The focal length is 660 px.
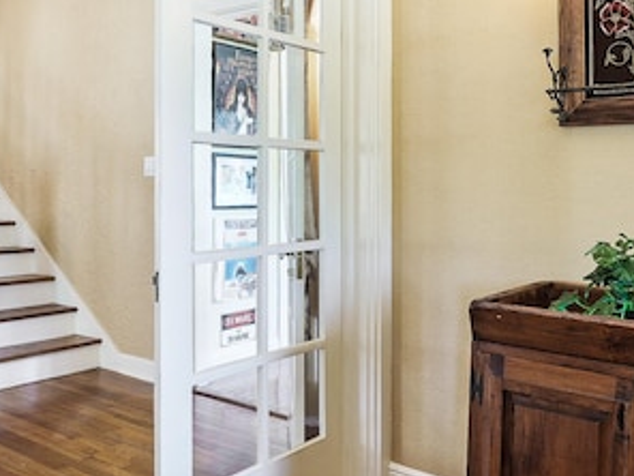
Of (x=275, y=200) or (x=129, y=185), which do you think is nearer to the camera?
(x=275, y=200)

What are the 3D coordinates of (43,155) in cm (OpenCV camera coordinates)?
(-188, -59, 463)

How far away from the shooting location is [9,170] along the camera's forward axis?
4955mm

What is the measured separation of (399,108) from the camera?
7.80 ft

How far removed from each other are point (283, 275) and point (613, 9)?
1315 millimetres

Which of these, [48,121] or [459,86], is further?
[48,121]

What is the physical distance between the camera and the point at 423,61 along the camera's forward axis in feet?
7.56

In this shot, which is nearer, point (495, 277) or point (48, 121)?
point (495, 277)

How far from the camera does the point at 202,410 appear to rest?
1.98m

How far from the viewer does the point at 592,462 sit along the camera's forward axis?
148 cm

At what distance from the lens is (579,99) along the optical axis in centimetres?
191

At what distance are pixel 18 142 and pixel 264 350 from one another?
11.5 ft

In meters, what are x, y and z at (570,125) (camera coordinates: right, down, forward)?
(0.78, -0.35, 1.95)

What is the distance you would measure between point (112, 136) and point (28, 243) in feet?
4.02

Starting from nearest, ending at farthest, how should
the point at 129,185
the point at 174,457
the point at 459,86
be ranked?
the point at 174,457, the point at 459,86, the point at 129,185

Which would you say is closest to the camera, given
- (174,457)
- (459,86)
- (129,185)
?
(174,457)

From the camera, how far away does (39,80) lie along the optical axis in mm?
4619

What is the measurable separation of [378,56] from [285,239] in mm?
724

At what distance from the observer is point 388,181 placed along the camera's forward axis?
2341mm

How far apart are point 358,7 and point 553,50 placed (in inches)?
28.1

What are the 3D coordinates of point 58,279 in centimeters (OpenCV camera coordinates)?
(-173, 26, 458)

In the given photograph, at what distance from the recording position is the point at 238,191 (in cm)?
204

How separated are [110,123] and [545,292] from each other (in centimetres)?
305
